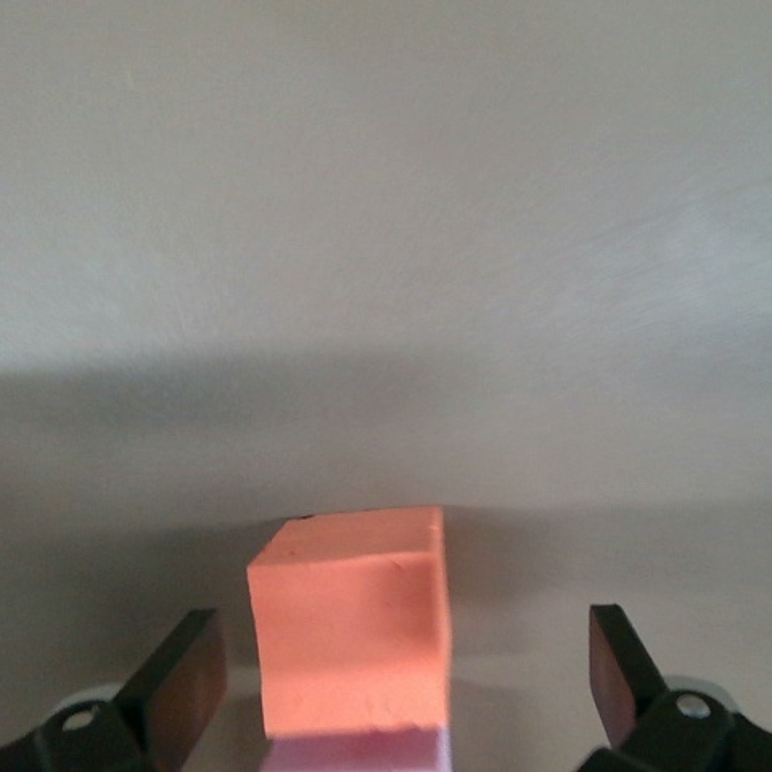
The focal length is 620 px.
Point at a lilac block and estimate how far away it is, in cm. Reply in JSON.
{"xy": [415, 748], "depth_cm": 21.6}
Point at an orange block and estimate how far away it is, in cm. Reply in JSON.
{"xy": [346, 586], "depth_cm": 19.8}
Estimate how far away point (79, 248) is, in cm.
25.0
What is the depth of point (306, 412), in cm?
25.3
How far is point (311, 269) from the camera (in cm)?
24.8
